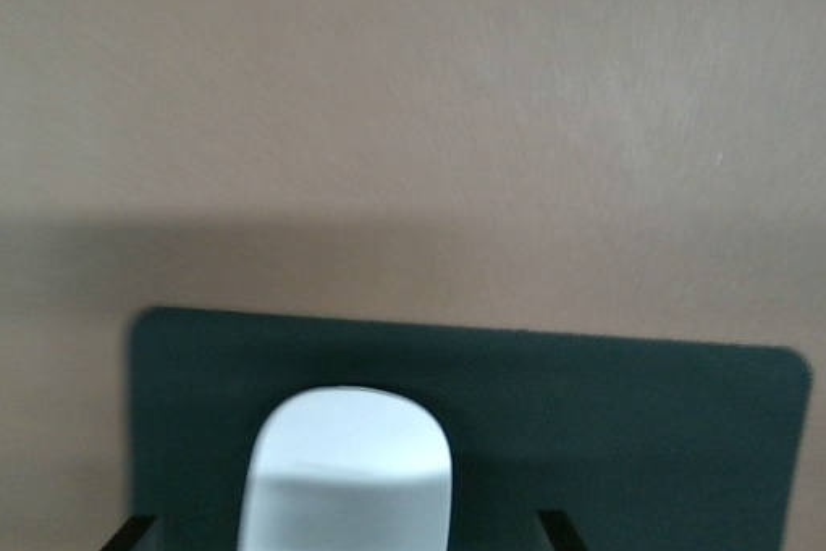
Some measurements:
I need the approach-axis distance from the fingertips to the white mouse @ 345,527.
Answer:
1.4 cm.
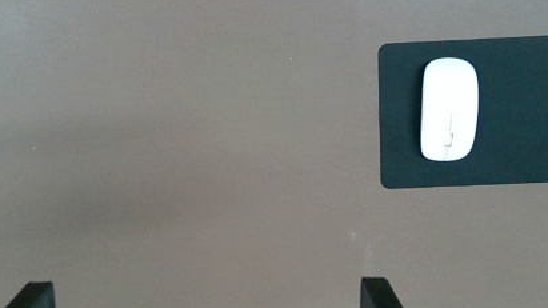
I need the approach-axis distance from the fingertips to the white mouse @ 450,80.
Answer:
38.5 cm.
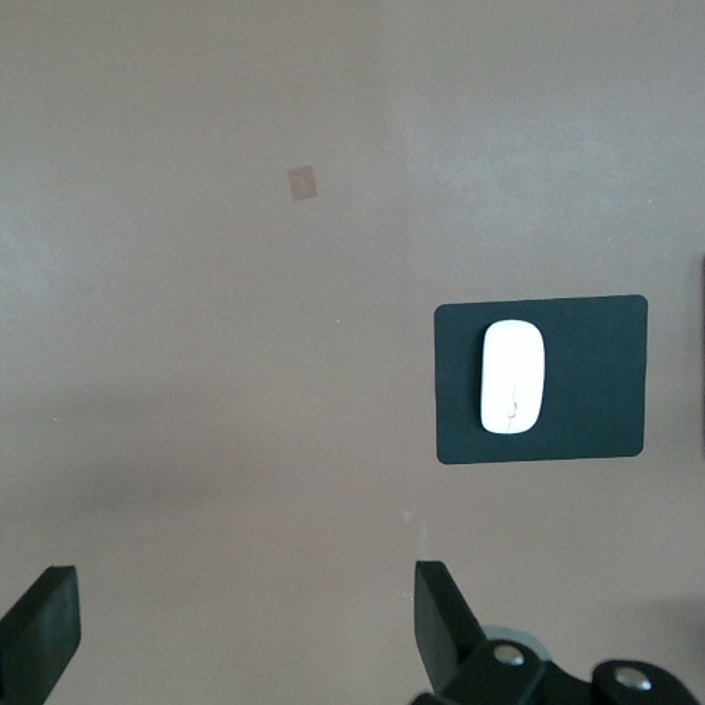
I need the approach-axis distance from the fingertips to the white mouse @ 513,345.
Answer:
38.5 cm.
